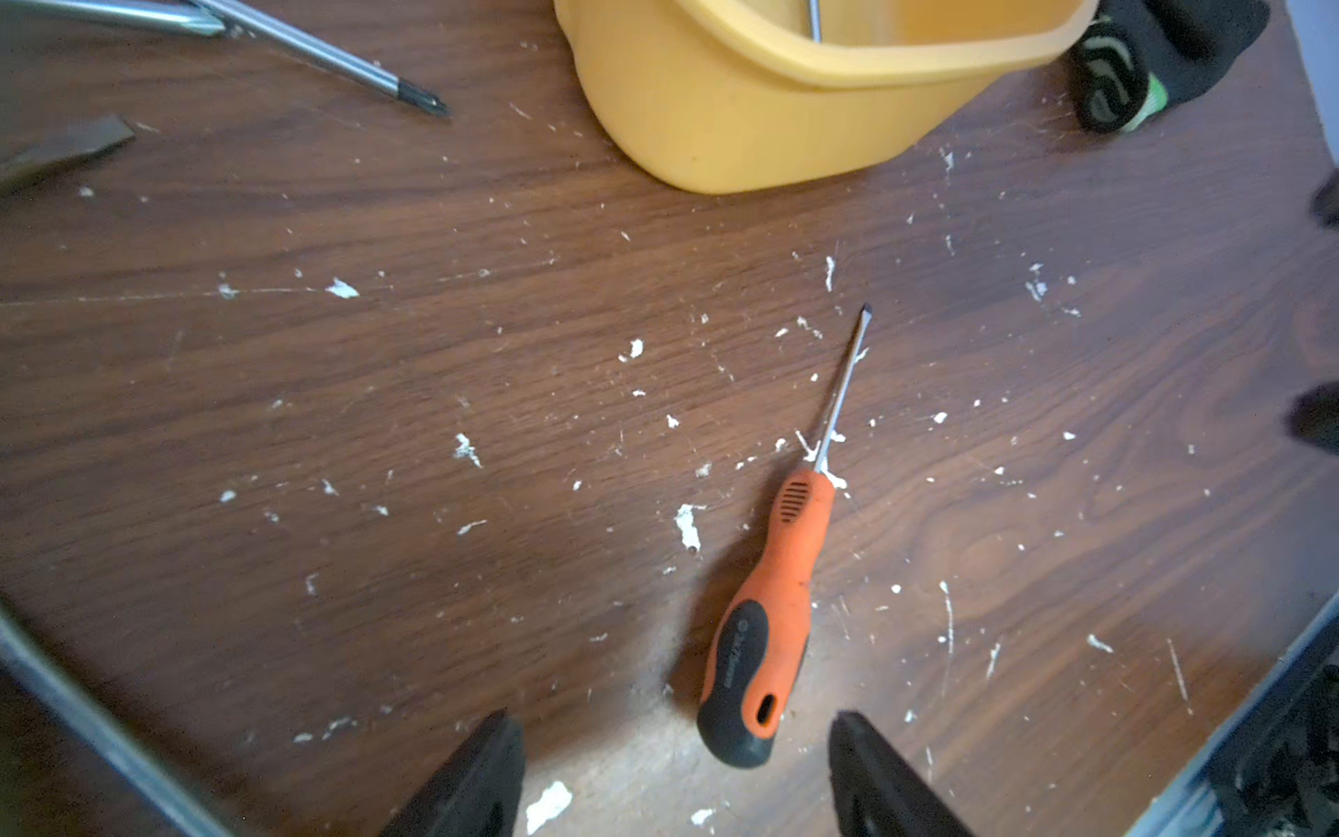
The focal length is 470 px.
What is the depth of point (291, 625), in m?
0.114
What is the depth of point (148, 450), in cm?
10.8
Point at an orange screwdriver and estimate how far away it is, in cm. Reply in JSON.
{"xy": [760, 640], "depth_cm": 13.0}
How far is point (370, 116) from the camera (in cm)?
13.1
